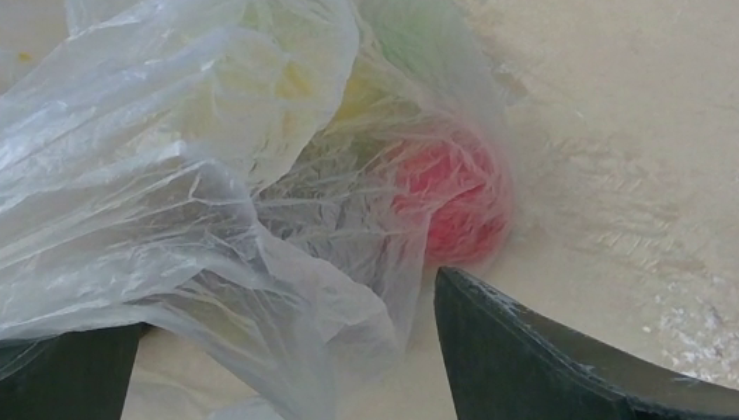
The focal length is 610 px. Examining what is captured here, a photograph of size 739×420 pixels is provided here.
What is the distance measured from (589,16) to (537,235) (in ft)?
0.445

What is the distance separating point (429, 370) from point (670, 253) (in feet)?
0.445

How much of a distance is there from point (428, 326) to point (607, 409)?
0.907ft

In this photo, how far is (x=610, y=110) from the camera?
353 mm

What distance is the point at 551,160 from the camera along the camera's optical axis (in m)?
0.354

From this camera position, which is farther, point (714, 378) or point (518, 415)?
point (714, 378)

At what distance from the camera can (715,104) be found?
34.0 cm

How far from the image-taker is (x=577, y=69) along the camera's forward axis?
0.364 meters

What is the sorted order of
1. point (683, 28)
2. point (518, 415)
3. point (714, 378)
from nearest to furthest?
1. point (518, 415)
2. point (714, 378)
3. point (683, 28)

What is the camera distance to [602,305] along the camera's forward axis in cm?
32.8

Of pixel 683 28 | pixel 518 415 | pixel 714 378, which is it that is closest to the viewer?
pixel 518 415

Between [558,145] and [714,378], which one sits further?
[558,145]

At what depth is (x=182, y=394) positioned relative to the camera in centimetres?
37.1

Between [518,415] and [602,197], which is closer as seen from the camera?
[518,415]

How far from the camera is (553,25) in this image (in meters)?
0.374

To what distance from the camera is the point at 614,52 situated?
0.360m

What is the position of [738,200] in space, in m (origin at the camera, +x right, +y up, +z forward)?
(0.182, 0.005, 0.326)

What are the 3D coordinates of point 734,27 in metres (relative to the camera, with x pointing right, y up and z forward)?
(0.195, 0.099, 0.348)

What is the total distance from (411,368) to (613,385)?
27.4cm

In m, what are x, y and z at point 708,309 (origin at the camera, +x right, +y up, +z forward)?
(0.161, -0.047, 0.316)

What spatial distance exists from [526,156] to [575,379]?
0.950 ft

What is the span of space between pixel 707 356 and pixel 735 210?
74 mm

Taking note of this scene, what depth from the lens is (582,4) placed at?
0.373m
